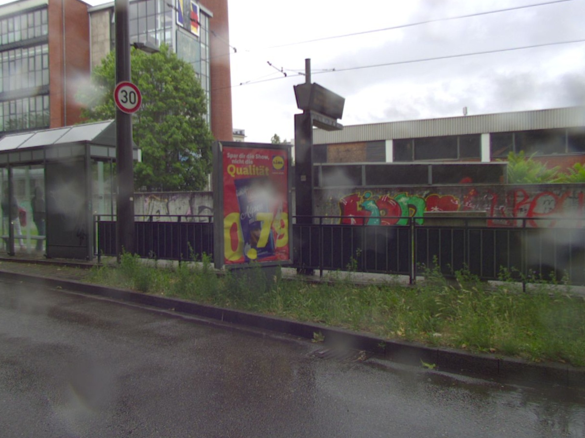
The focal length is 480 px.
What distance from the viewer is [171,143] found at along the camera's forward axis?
30.1m

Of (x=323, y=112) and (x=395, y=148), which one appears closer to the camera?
(x=323, y=112)

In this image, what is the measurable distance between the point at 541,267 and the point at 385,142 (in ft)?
56.9

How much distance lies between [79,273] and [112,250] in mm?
799

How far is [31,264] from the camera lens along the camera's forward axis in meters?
10.5

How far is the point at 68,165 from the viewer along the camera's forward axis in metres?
10.2

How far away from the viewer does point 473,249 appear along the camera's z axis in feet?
23.4

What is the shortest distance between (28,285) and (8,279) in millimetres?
718

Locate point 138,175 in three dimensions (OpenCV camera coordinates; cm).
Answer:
(-984, -269, 2987)

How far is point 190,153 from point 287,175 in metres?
28.6

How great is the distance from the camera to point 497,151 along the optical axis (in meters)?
26.1

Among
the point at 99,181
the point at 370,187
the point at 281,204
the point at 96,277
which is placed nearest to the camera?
the point at 281,204

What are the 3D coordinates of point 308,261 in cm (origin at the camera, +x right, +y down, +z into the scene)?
(24, 67, 809)

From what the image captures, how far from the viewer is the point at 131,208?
21516mm

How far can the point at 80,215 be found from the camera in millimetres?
10089

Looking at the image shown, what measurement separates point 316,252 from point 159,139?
25.1m

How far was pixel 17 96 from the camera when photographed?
3684 cm

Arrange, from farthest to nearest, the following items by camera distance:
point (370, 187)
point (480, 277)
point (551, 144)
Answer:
point (551, 144)
point (370, 187)
point (480, 277)

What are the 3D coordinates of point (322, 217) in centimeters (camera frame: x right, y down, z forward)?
(46, -2, 793)

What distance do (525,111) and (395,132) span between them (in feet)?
17.4

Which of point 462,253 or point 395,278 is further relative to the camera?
point 395,278

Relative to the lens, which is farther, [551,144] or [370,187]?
[551,144]

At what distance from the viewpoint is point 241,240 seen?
720 cm
